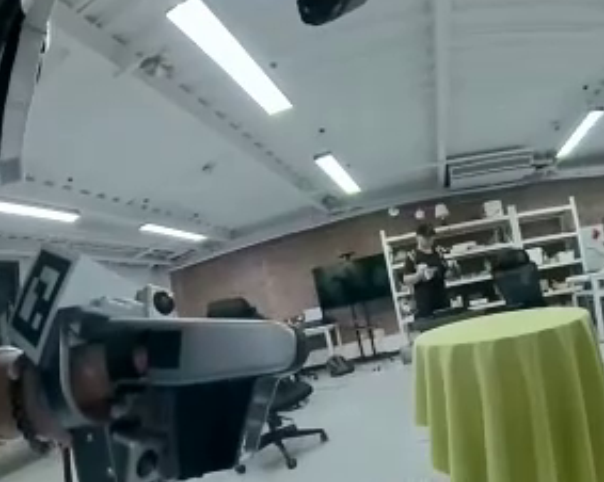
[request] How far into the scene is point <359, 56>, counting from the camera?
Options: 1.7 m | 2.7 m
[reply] 2.7 m
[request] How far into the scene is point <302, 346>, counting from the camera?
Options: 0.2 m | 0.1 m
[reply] 0.2 m
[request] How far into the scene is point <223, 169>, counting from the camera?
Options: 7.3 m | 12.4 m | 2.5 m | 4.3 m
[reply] 4.3 m
